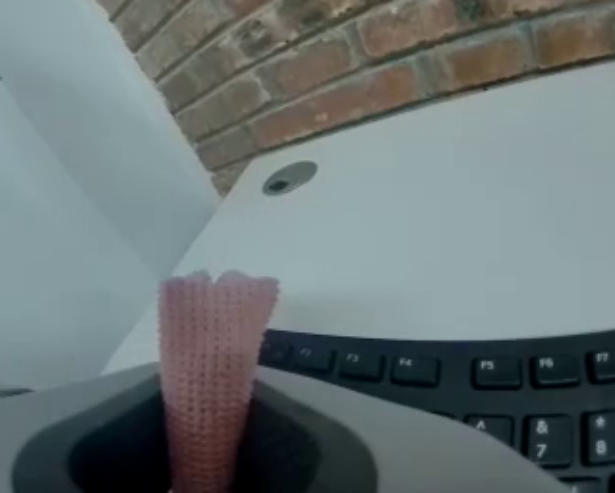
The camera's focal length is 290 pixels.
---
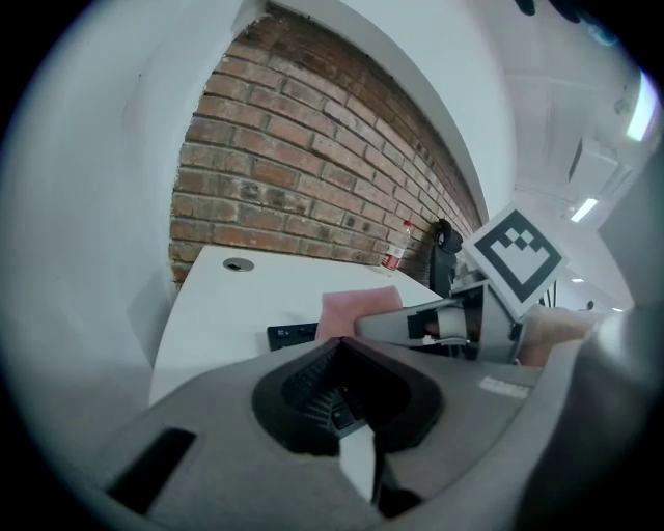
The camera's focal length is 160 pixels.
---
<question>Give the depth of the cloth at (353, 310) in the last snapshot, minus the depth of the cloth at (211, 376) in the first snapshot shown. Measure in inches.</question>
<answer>4.0</answer>
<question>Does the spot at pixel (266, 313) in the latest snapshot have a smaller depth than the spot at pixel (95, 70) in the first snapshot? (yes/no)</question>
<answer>Yes</answer>
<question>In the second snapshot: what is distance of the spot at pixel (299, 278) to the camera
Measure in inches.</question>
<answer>13.9</answer>
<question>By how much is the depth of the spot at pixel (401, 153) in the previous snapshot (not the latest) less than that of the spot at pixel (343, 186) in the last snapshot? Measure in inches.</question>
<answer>7.0</answer>
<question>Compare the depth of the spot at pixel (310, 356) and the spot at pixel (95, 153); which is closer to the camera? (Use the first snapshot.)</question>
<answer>spot at pixel (310, 356)</answer>
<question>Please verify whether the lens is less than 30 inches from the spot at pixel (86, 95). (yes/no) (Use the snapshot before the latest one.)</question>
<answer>Yes</answer>
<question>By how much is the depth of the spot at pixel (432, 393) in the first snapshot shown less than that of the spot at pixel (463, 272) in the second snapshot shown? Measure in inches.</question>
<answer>0.8</answer>
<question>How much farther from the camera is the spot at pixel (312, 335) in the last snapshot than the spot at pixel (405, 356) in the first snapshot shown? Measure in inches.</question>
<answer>2.4</answer>
